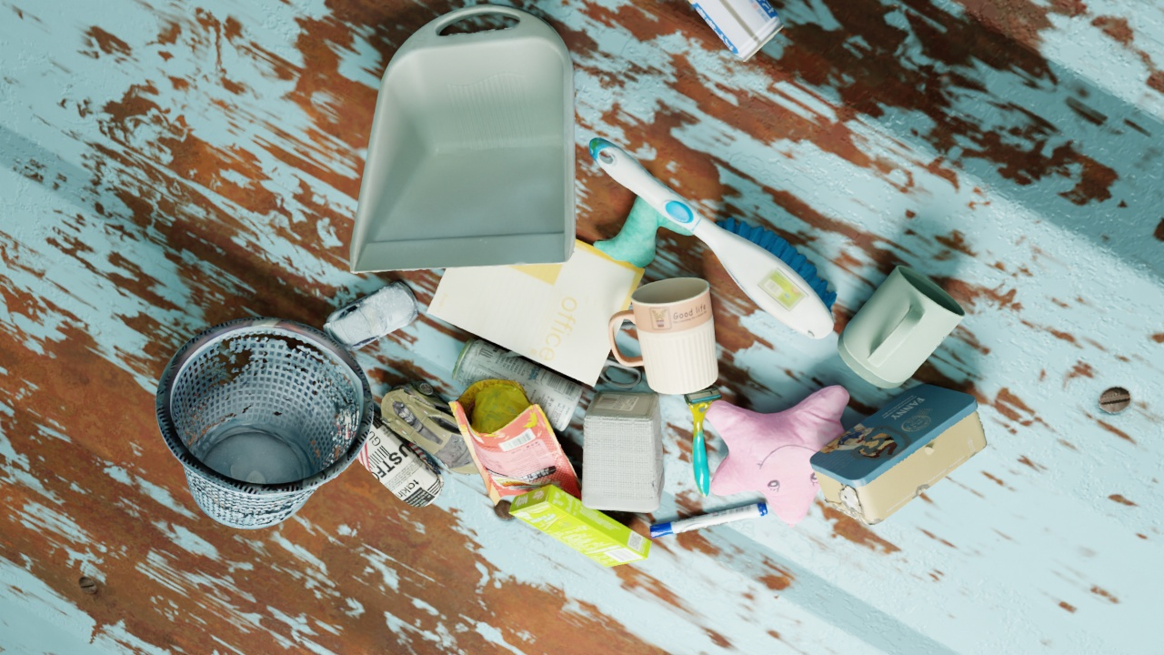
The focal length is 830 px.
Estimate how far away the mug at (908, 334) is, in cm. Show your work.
Edges: (938, 285), (859, 376)
Real span ~ 12.1 cm
Span in the image = sqrt((938 - 859)**2 + (376 - 285)**2) = 121 px
Distance from the camera = focal length * real span / span in the image = 830 * 12.1 / 121 = 83.0 cm
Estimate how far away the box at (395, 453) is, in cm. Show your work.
Edges: (366, 435), (435, 497)
Real span ~ 11.7 cm
Span in the image = sqrt((435 - 366)**2 + (497 - 435)**2) = 93 px
Distance from the camera = focal length * real span / span in the image = 830 * 11.7 / 93 = 104.4 cm
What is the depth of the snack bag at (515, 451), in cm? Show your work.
Edges: (450, 402), (579, 498)
Real span ~ 18.8 cm
Span in the image = sqrt((579 - 450)**2 + (498 - 402)**2) = 161 px
Distance from the camera = focal length * real span / span in the image = 830 * 18.8 / 161 = 96.9 cm
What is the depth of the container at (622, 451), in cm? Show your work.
Edges: (622, 391), (622, 511)
Real span ~ 13.9 cm
Span in the image = 511 - 391 = 120 px
Distance from the camera = focal length * real span / span in the image = 830 * 13.9 / 120 = 96.1 cm
